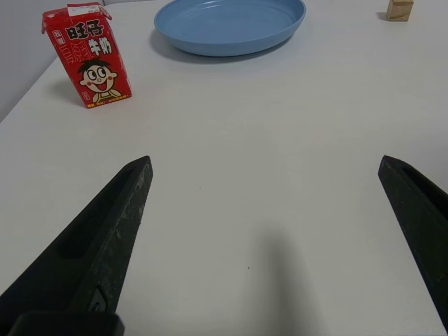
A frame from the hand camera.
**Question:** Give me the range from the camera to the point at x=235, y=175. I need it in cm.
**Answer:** ~24.1 cm

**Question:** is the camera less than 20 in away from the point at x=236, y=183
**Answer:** Yes

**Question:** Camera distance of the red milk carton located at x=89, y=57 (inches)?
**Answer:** ~11.6 in

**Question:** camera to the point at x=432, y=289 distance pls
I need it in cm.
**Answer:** ~8.6 cm

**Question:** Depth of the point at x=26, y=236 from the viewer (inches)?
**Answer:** ~8.7 in

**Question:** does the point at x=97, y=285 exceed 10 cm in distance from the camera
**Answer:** No

